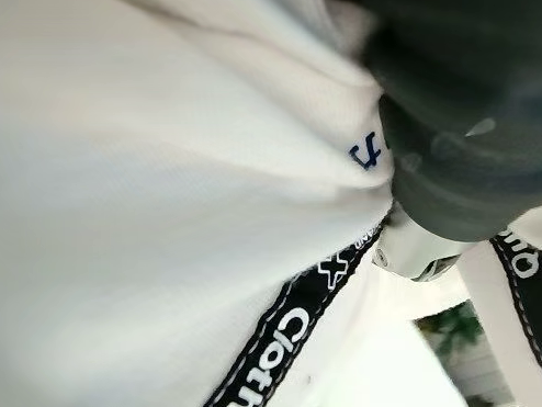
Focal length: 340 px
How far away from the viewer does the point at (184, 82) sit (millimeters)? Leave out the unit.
65

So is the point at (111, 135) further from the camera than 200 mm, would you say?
Nope.

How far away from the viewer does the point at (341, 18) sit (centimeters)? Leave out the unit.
6.3

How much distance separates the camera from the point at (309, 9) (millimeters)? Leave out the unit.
61

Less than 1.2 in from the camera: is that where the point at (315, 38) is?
Nope.

